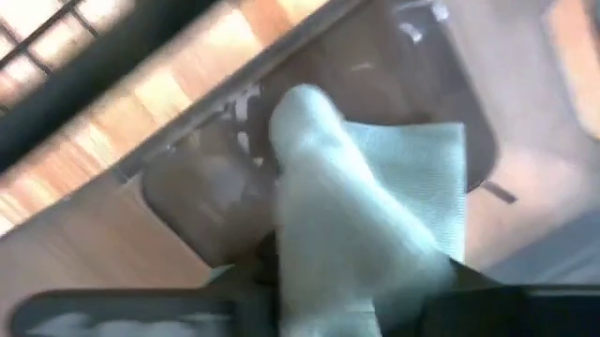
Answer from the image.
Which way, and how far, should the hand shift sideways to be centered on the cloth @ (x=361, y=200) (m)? Right 0.006 m
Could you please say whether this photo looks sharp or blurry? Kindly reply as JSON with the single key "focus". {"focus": "blurry"}
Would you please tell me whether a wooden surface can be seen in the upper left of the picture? Yes, it can.
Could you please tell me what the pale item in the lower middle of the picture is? A light blue-green cloth
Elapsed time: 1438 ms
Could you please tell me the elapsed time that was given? 1438 ms
